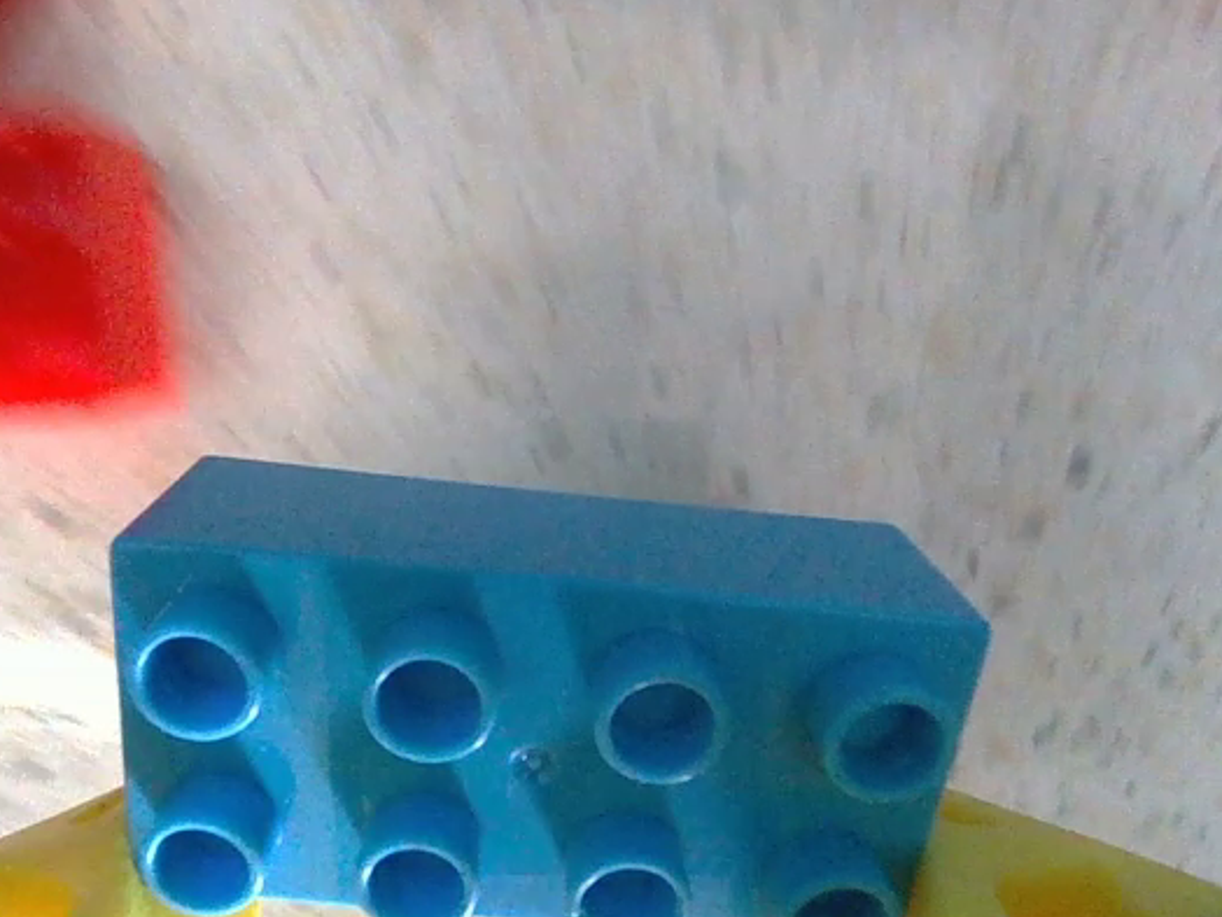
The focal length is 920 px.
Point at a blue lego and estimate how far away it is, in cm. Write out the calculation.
Position in the image: (434, 703)
Edges: (119, 678), (949, 760)
Size in pixels = √((949 − 119)² + (760 − 678)²) = 834 px
True size ≈ 6.1 cm
Distance from the camera = focal length × true size / size in pixels = 920 × 6.1 / 834 = 6.7 cm
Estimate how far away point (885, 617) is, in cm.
6.6
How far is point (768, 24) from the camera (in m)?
0.114
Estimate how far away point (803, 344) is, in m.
0.121
